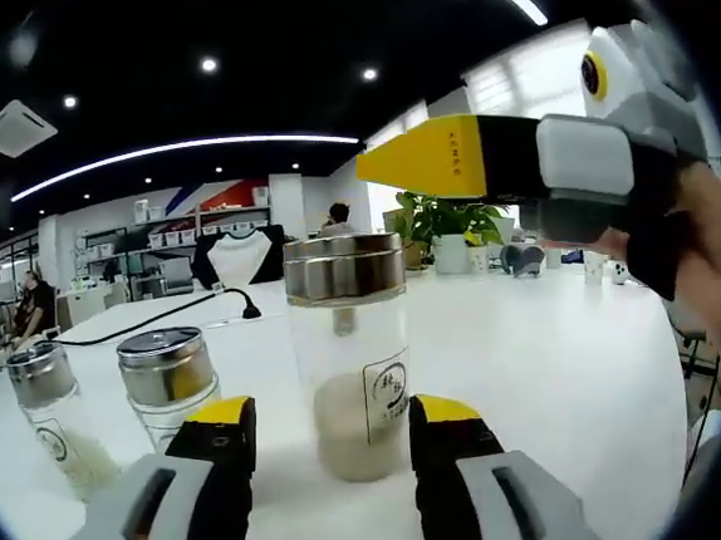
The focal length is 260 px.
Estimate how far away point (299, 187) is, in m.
5.040
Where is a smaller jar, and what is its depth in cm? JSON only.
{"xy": [168, 373], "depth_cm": 8.1}
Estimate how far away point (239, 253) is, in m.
1.144
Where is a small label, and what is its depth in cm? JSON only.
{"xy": [386, 376], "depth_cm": 10.2}
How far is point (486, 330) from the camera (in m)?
0.294
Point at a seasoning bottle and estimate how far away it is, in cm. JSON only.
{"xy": [344, 281], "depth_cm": 9.6}
